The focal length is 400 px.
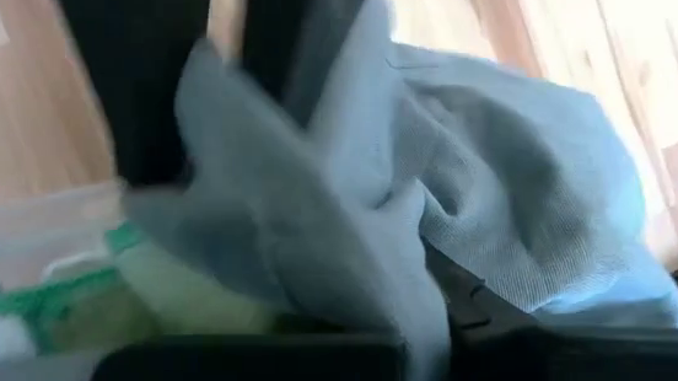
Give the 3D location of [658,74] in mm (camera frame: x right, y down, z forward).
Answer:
(292, -106, 339)

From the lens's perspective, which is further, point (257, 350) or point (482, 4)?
point (482, 4)

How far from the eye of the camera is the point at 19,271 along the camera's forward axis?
0.779 ft

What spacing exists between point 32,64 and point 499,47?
0.319 metres

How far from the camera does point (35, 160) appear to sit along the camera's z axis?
24.5 centimetres

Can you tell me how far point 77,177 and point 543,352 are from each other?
0.910ft

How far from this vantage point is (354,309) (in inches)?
2.62

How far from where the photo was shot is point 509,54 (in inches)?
12.17

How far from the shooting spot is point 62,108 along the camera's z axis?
247 mm

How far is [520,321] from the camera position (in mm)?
60

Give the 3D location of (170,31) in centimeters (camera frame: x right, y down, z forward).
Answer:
(-3.0, -2.9, 7.3)

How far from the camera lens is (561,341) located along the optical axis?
3.6 centimetres

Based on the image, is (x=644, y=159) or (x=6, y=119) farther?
(x=644, y=159)

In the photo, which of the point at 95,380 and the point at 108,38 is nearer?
the point at 95,380

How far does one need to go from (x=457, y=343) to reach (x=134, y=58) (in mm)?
70

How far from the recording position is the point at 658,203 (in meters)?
0.340

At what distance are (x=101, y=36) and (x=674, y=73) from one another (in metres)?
0.454

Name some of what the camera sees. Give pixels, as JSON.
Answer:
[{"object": "pale green towel", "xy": [152, 304]}]
